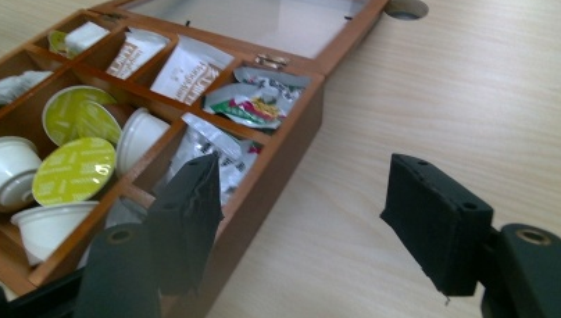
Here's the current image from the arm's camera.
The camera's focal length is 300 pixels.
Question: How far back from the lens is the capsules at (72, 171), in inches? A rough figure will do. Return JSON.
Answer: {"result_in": 8}

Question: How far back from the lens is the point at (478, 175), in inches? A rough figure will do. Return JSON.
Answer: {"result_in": 8}

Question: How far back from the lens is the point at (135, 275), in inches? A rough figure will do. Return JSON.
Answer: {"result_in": 2}

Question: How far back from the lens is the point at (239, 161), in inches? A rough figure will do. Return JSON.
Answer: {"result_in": 7}

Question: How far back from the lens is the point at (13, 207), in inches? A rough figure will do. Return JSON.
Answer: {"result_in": 8}

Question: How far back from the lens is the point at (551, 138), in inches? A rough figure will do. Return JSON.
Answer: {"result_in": 9}

